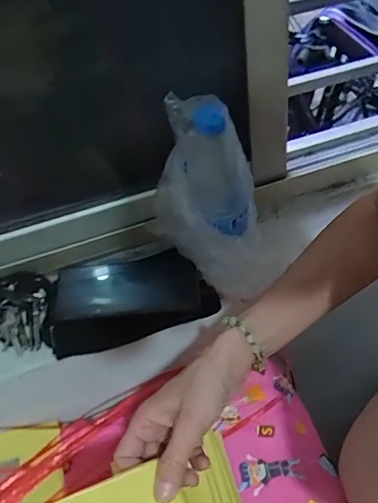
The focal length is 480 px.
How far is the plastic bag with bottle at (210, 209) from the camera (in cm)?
54.2
